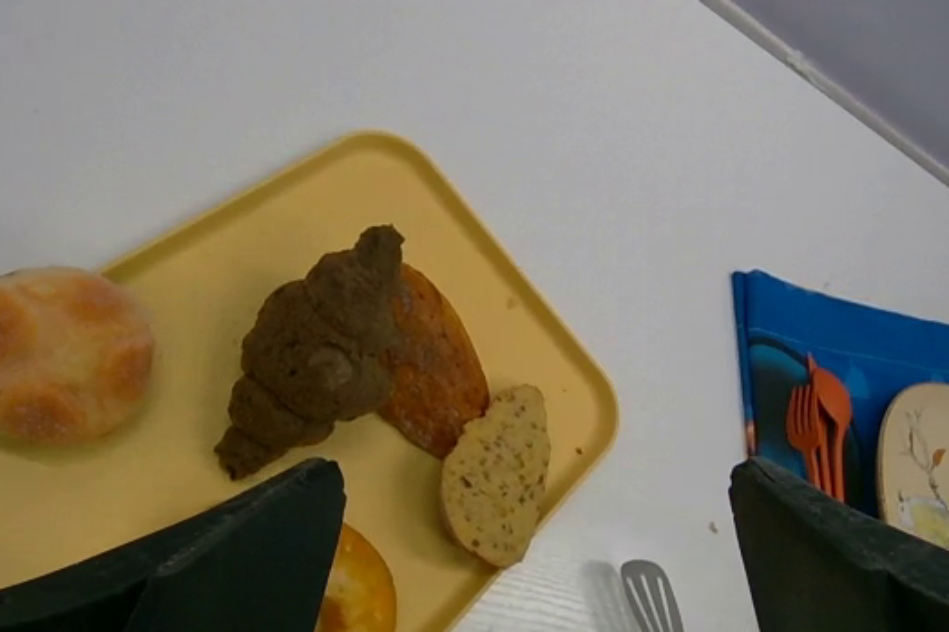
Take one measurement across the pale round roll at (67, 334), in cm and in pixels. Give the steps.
Real span ~ 6.7 cm
Edges: (67, 268), (67, 446)
Apparent span = 446 - 268 = 178 px
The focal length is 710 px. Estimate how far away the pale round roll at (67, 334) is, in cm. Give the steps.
Depth = focal length * real span / apparent span = 710 * 6.7 / 178 = 26.7 cm
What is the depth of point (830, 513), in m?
0.106
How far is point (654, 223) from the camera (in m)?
0.479
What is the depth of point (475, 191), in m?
0.413
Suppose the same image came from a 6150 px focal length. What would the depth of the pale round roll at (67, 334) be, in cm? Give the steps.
Depth = focal length * real span / apparent span = 6150 * 6.7 / 178 = 231.5 cm
